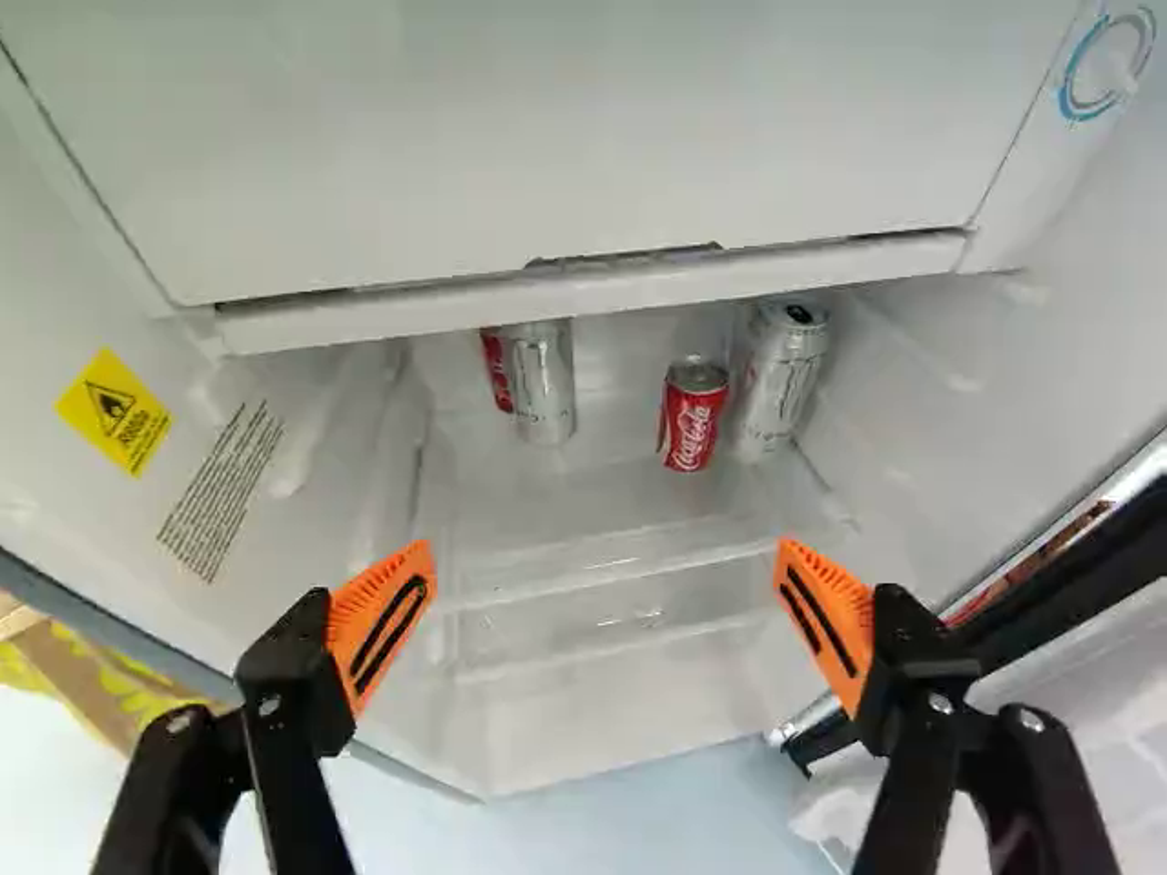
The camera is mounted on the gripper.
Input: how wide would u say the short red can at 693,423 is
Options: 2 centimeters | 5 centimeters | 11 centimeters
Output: 5 centimeters
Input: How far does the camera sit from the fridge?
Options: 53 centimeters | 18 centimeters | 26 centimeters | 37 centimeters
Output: 26 centimeters
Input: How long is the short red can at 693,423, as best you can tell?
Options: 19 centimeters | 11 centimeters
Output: 11 centimeters
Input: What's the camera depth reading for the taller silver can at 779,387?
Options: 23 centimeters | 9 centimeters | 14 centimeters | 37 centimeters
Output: 37 centimeters
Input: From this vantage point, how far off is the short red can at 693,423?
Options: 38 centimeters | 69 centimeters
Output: 38 centimeters
